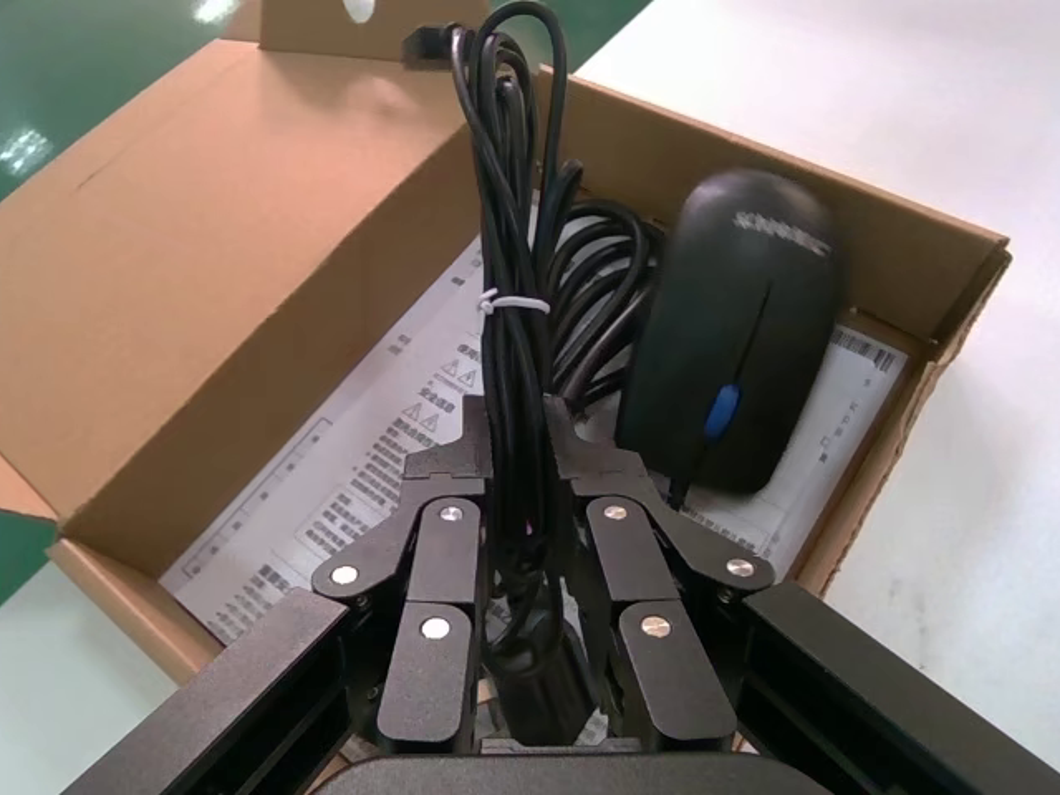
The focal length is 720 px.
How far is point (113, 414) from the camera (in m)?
0.244
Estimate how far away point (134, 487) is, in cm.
23.9
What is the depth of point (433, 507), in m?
0.122
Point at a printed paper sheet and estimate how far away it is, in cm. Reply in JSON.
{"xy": [325, 482], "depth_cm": 26.8}
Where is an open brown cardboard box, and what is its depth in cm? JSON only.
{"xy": [128, 348], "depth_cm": 25.9}
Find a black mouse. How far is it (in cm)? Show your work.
Location: (739, 323)
Edge pixels: (687, 484), (785, 180)
Apparent size = sqrt((785 - 687)**2 + (484 - 180)**2) = 319 px
Real size ~ 9.9 cm
Depth = focal length * real size / apparent size = 720 * 9.9 / 319 = 22.3 cm
